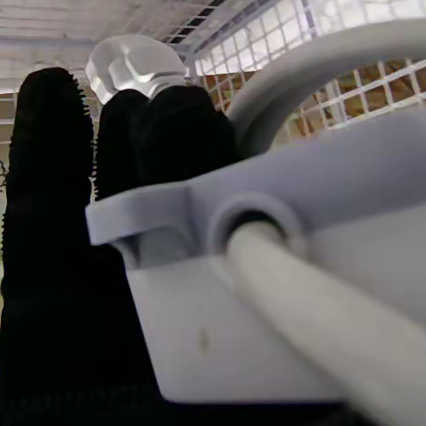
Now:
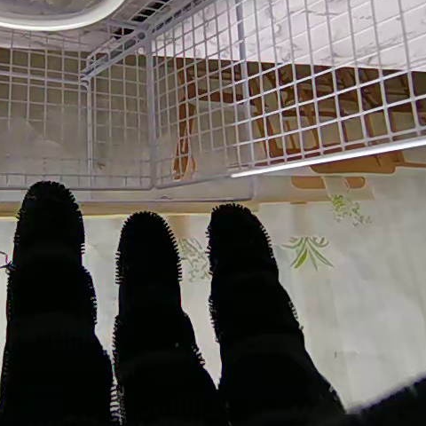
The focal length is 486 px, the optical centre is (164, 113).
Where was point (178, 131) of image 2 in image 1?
hidden
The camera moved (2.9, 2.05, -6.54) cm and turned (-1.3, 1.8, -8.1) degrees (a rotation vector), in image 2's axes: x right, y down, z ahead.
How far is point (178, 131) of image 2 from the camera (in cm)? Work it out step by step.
In image 1: hidden, so can't triangulate
Depth ~ 76.5 cm
